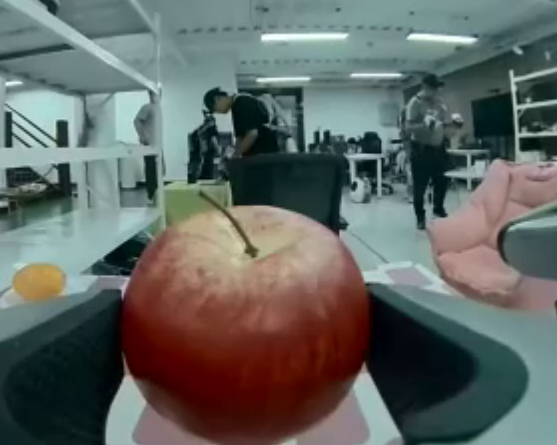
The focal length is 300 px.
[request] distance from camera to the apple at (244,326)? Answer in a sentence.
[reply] The camera is separated from the apple at (244,326) by 6.7 cm.
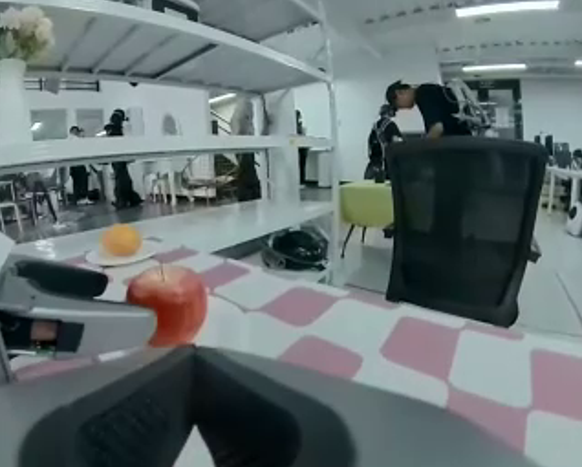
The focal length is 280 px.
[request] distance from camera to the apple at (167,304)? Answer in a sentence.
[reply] The camera is separated from the apple at (167,304) by 21.1 cm.
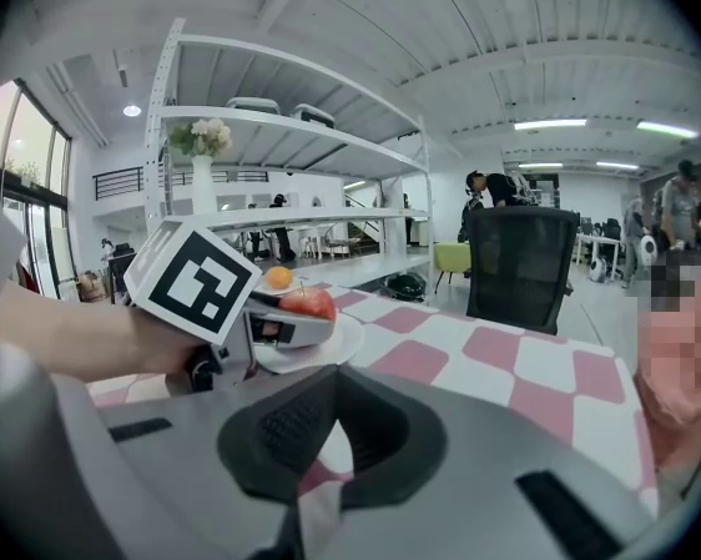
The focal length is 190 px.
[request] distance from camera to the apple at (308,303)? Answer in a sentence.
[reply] The camera is separated from the apple at (308,303) by 22.3 cm.
